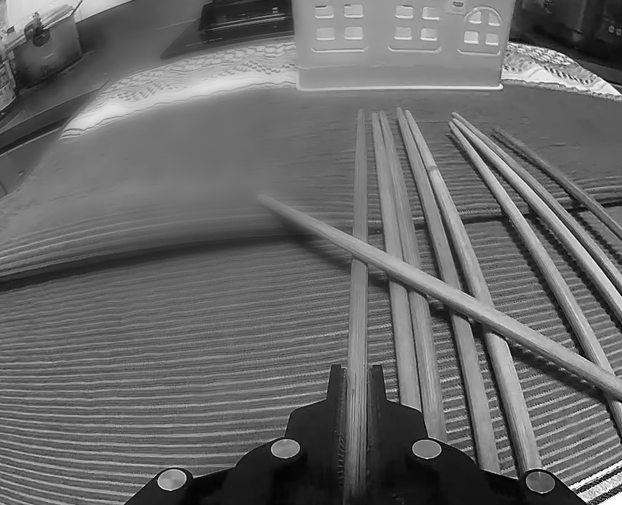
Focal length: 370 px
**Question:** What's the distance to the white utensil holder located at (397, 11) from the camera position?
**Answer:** 0.238 meters.

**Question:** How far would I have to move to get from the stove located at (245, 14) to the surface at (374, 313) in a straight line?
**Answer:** 0.777 meters.

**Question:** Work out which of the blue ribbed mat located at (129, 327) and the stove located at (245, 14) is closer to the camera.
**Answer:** The blue ribbed mat.

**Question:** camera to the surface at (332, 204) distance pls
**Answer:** 0.182 meters.

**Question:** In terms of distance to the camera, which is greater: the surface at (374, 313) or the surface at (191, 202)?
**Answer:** The surface at (191, 202).

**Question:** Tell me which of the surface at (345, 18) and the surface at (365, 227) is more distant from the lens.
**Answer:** The surface at (345, 18).

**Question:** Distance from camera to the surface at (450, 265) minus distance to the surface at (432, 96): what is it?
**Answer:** -0.127 meters.

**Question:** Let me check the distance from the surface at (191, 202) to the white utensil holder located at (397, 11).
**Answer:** 0.212 meters.

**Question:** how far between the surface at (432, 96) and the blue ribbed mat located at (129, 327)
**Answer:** 0.275 meters.

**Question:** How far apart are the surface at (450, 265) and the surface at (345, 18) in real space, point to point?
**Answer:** 0.214 meters.

